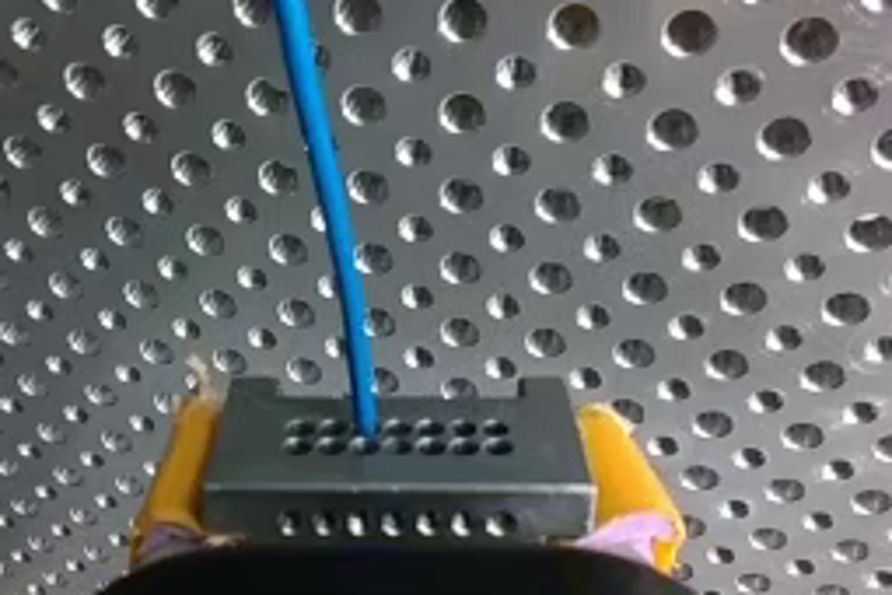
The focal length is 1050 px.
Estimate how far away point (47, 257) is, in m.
0.261
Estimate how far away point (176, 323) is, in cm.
26.9
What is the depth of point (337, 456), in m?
0.112
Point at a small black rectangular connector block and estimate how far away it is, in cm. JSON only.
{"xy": [466, 474], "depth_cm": 10.8}
